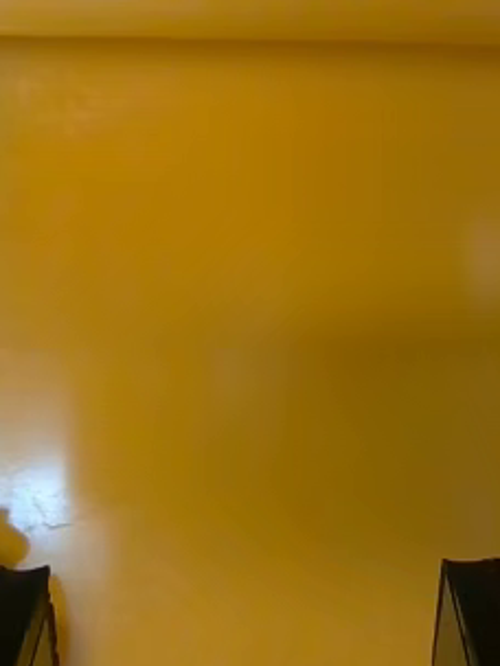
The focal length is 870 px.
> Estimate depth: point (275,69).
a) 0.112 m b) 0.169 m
b) 0.169 m
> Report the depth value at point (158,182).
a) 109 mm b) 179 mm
b) 179 mm
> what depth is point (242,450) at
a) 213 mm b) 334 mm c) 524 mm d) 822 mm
a) 213 mm
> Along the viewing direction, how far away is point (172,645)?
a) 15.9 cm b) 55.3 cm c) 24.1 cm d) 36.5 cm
c) 24.1 cm
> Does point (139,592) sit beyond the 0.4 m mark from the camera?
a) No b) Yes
a) No
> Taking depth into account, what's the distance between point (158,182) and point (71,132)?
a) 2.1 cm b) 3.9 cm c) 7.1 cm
a) 2.1 cm
